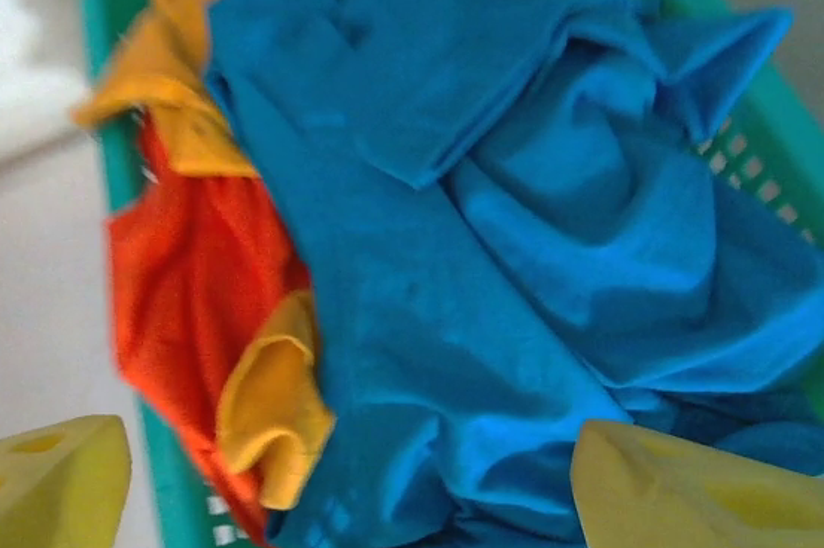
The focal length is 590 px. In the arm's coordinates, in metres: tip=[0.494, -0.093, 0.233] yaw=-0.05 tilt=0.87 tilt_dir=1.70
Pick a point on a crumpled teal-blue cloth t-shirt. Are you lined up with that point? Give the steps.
Crumpled teal-blue cloth t-shirt: pixel (496, 222)
Where the gripper would land if lowered straight down: (415, 462)
Error right in the picture ≈ 0.030 m
Error up in the picture ≈ 0.068 m
Picture right, in the arm's axes = (cos(yaw), sin(yaw)) = (cos(-0.05), sin(-0.05)) = (0.999, -0.050)
Picture up, in the arm's axes = (-sin(yaw), cos(yaw)) = (0.050, 0.999)
Move = error right * picture right + error up * picture up = 0.030 * (0.999, -0.050) + 0.068 * (0.050, 0.999) = (0.033, 0.066) m
Goal = tip + move = (0.494, -0.093) + (0.033, 0.066) = (0.527, -0.027) m
Distance to move = sqrt(0.033^2 + 0.066^2) = 0.074 m
Lined up (within 0.02 m)? 0.074 >= 0.02, so no
